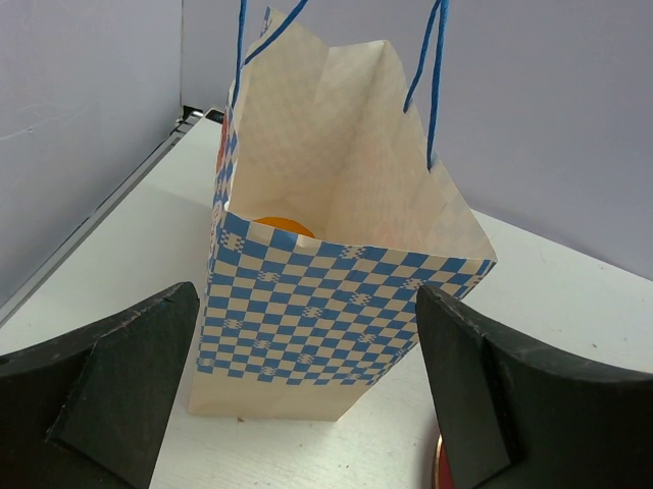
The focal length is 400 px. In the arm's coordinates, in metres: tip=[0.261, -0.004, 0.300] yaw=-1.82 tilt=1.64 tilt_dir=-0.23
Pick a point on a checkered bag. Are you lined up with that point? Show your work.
Checkered bag: pixel (324, 150)
Where the gripper would land, going straight down: (217, 482)
Gap right in the image ~ 0.052 m
Gap up in the image ~ 0.322 m
Image right, in the arm's axes = (cos(yaw), sin(yaw)) = (cos(-1.82), sin(-1.82)) = (-0.247, -0.969)
Image up, in the arm's axes = (-sin(yaw), cos(yaw)) = (0.969, -0.247)
Move = gap right * image right + gap up * image up = 0.052 * (-0.247, -0.969) + 0.322 * (0.969, -0.247) = (0.299, -0.130) m
Goal = tip + move = (0.261, -0.004) + (0.299, -0.130) = (0.560, -0.134) m
Distance to move = sqrt(0.299**2 + (-0.130)**2) = 0.326 m
Lined up (within 0.02 m)? 0.326 >= 0.02, so no
